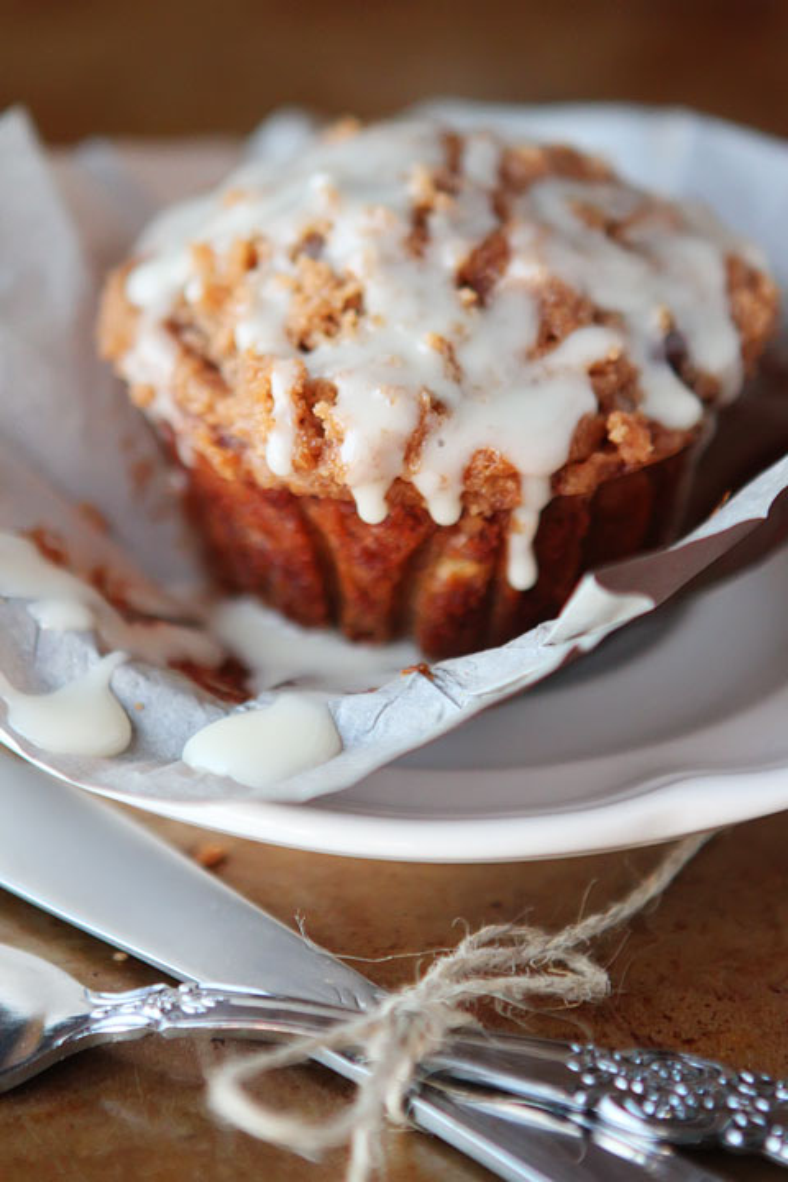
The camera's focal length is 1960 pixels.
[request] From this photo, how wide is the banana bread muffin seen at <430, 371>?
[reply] Around 7.5cm.
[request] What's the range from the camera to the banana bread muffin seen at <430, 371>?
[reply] Around 22.0cm.
